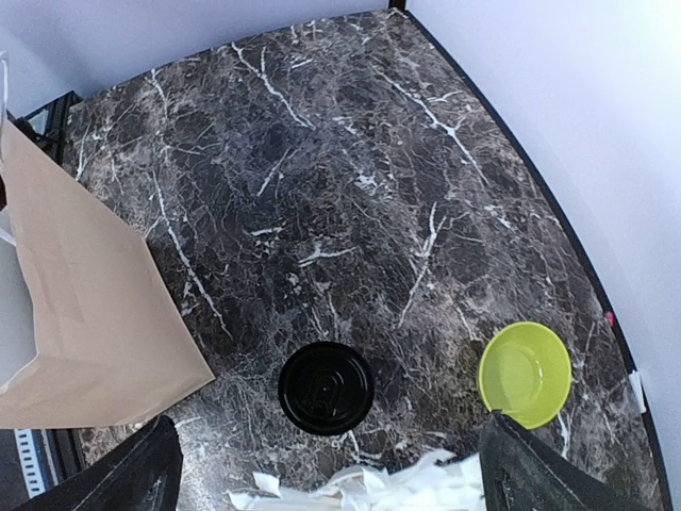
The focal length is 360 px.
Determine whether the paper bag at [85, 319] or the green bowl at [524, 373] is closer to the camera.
the paper bag

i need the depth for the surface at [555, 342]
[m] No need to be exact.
Somewhere near 0.34 m.

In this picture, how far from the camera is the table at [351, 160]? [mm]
Roughly 482 mm.

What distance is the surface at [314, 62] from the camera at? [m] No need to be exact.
Estimated at 0.56 m.

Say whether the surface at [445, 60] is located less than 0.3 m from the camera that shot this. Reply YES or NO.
NO

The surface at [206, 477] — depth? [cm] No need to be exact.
It's about 34 cm away.

